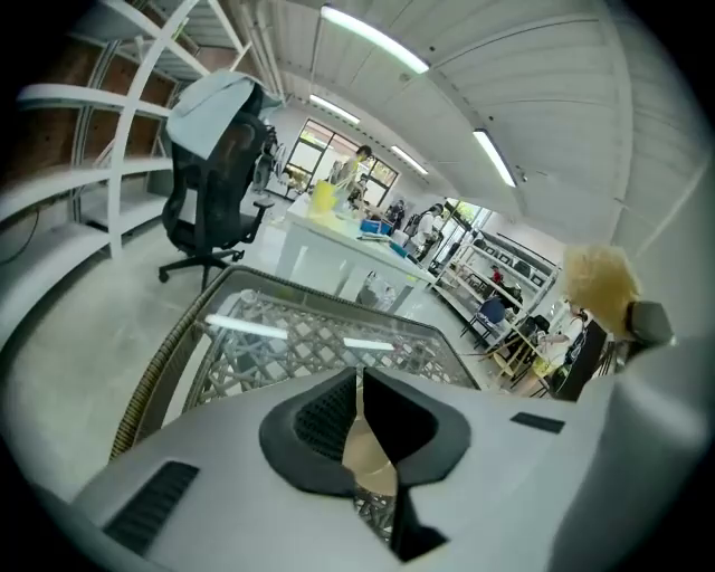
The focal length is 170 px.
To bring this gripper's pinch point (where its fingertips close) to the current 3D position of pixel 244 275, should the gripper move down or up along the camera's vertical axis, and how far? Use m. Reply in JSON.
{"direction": "up", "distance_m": 0.071}

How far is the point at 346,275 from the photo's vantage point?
1446 mm

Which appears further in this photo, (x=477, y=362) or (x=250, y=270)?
(x=477, y=362)

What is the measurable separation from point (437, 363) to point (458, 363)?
0.337 ft

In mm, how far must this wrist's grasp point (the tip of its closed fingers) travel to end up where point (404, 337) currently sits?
336

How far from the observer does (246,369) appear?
0.587 ft

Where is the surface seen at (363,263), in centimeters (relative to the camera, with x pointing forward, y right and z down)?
(54.1, 2.0, -6.9)

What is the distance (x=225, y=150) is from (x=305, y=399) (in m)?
0.85

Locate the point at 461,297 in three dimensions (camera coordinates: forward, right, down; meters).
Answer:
(3.621, 2.483, 0.320)

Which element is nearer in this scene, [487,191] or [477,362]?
[477,362]

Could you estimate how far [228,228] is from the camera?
2.257 ft

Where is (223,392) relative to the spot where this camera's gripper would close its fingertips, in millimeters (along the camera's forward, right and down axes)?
(31, -159, 70)

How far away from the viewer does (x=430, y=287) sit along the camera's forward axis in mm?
3902

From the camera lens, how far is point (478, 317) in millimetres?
2375

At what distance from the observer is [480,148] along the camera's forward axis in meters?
1.97

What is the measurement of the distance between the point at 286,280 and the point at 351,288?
1.23 m

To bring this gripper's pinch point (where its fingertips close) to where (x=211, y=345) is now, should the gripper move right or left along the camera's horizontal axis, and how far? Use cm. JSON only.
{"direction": "left", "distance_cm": 19.9}

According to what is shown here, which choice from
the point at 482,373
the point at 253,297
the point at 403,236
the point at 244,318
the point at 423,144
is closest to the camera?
the point at 244,318

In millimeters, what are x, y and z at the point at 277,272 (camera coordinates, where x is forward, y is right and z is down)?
(487, -245, -38)

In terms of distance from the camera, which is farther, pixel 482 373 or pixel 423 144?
pixel 423 144

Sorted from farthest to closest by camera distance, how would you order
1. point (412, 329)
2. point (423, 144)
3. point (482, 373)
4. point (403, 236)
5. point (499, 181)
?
point (423, 144), point (499, 181), point (482, 373), point (403, 236), point (412, 329)

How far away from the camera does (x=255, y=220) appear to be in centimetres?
92.4

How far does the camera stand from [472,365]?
183.0 cm

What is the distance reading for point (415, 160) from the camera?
3524mm

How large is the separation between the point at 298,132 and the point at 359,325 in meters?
5.42

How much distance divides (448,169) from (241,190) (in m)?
4.52

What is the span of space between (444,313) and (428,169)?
3.76 meters
